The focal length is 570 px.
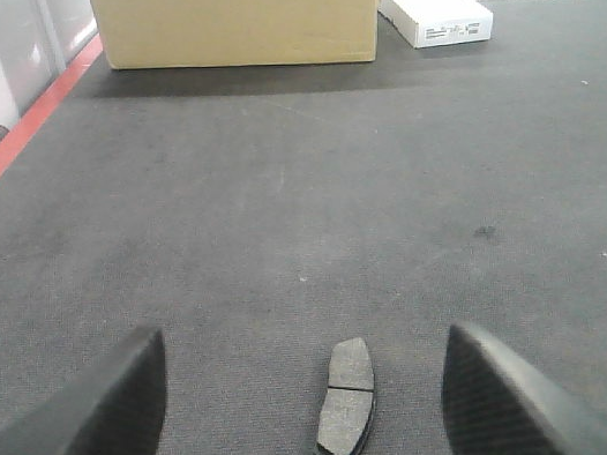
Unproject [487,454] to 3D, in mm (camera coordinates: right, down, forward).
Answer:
(31, 38, 97)

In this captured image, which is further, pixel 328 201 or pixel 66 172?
pixel 66 172

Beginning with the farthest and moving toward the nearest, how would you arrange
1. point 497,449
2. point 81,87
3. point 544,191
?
point 81,87, point 544,191, point 497,449

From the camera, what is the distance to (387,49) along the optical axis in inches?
39.54

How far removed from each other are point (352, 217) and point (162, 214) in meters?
0.206

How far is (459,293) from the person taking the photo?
1.619 feet

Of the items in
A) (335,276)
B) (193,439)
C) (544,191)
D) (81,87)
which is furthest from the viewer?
(81,87)

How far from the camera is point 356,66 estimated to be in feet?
3.114

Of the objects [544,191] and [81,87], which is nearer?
[544,191]

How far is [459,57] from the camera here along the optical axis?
0.955m

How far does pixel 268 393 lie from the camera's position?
420 millimetres

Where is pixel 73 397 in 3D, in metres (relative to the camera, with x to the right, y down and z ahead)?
(-0.036, 0.027, 0.091)

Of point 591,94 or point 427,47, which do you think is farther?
point 427,47

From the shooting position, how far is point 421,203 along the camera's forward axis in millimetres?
611

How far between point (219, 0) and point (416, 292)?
0.628 meters

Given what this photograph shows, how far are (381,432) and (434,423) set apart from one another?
37mm

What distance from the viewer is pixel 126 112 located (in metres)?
0.846

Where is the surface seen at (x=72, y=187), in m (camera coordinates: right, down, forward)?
(-0.271, -0.047, 0.674)

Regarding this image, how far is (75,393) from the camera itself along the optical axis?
0.305ft

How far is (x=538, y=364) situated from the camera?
428 millimetres

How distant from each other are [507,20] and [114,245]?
887 mm

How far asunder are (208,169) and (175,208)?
0.289 ft

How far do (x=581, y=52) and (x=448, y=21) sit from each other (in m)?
0.223
